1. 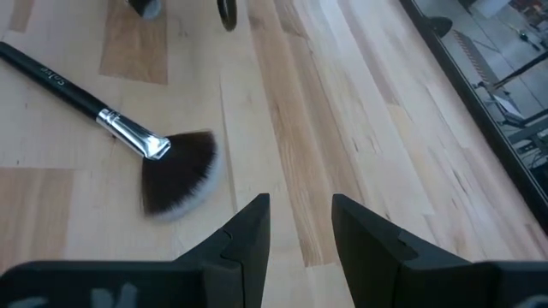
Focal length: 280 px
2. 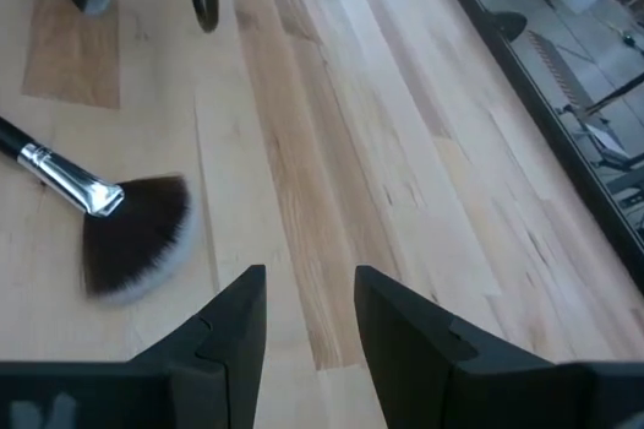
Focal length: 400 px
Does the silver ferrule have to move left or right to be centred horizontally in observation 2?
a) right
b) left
a
